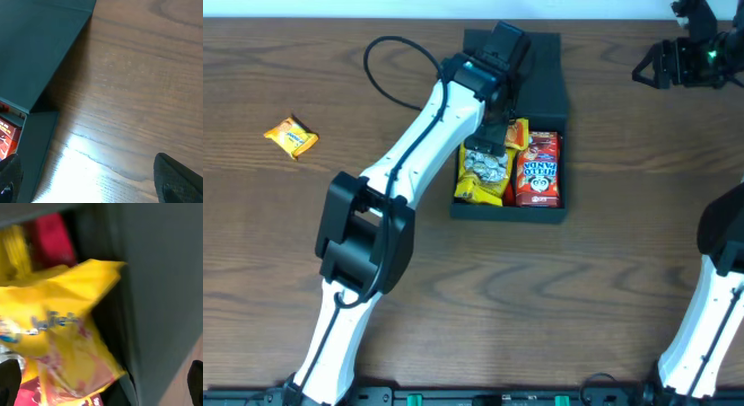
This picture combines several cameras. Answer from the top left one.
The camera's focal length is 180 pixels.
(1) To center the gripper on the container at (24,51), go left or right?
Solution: Left
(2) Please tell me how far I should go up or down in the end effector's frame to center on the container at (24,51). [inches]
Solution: Up by 1.0in
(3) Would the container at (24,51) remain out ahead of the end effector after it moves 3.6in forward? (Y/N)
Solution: Y
